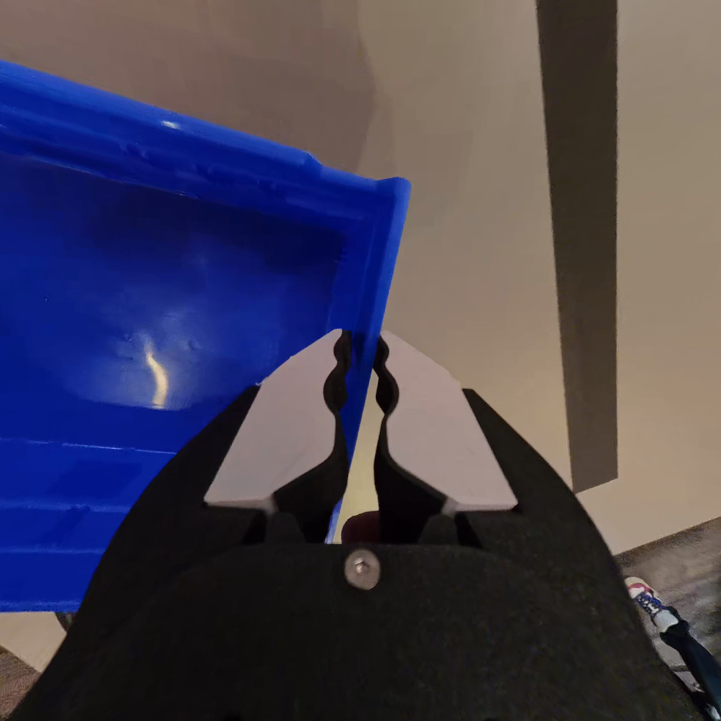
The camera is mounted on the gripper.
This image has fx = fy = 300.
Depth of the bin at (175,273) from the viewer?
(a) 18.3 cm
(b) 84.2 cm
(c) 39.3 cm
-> a
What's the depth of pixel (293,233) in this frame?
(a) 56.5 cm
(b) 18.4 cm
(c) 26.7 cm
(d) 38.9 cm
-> b
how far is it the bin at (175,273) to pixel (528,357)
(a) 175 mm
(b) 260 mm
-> b
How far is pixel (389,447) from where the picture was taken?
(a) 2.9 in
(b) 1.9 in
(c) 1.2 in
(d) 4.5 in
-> a
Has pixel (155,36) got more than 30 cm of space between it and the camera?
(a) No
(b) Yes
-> a
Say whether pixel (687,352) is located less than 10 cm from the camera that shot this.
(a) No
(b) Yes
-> a
